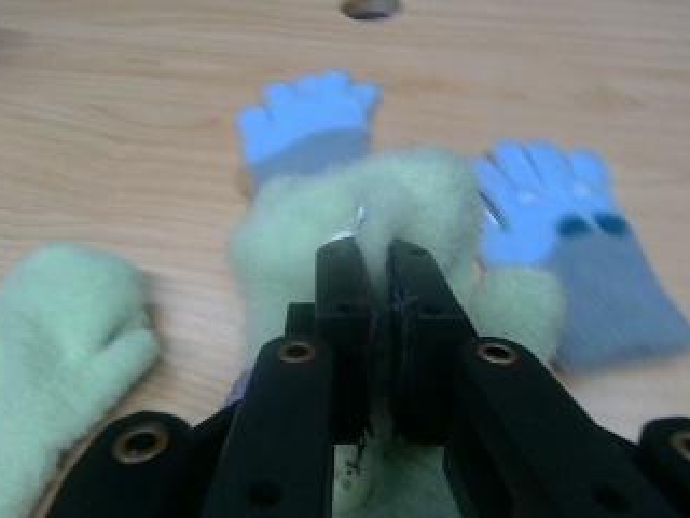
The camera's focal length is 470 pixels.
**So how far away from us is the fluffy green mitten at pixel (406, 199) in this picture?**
Approximately 9.6 centimetres

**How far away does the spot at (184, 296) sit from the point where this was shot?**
Approximately 21.8 centimetres

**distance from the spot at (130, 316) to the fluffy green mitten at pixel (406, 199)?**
Approximately 14.4 centimetres

